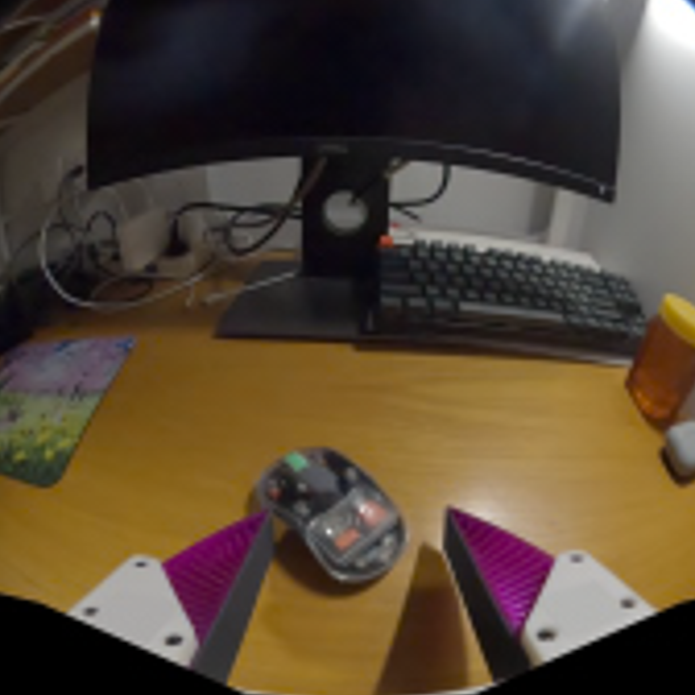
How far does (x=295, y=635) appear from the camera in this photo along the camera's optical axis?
0.14 metres

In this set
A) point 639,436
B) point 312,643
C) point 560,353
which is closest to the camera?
point 312,643

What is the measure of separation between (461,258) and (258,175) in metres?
0.37

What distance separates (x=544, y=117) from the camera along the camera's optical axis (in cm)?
24.4

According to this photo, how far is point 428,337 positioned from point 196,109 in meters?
0.32

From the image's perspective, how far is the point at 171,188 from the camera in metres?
0.52

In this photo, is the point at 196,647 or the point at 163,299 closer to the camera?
the point at 196,647

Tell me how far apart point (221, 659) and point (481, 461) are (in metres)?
0.22

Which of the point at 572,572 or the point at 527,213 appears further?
the point at 527,213

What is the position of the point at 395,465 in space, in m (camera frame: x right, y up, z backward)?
(0.033, -0.081, -0.241)

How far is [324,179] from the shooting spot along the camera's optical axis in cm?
39.2

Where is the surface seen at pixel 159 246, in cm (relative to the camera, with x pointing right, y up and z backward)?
(-29.3, 16.4, -49.6)

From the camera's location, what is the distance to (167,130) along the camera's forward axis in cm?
26.8

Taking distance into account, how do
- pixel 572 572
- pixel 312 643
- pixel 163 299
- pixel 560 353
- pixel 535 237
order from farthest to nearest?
pixel 535 237 → pixel 163 299 → pixel 560 353 → pixel 312 643 → pixel 572 572

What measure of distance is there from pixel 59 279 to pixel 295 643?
74.0 cm

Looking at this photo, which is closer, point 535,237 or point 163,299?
point 163,299

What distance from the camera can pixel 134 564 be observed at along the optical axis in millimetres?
88

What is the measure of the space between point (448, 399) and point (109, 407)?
30.8 centimetres

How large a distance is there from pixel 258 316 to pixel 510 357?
0.27 m

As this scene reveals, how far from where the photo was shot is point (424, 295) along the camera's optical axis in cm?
33.9

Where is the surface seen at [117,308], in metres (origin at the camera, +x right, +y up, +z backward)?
(-0.324, 0.062, -0.435)

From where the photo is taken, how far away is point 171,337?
373mm

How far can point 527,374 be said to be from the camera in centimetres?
32.6
